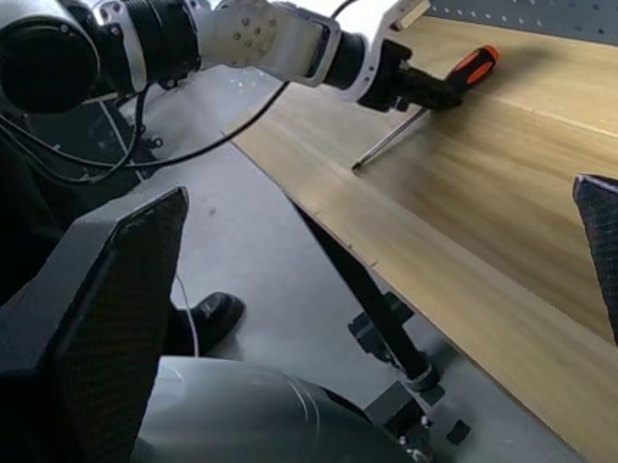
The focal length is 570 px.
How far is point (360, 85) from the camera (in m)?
0.49
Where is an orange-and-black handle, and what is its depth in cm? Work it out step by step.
Location: (476, 66)
Endpoints: (453, 89), (494, 48)
Apparent size = √((494 − 453)² + (89 − 48)²) = 58 px
Real size ≈ 5.9 cm
Depth = focal length × real size / apparent size = 570 × 5.9 / 58 = 58.0 cm
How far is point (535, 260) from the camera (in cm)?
35.8
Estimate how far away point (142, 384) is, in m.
0.08
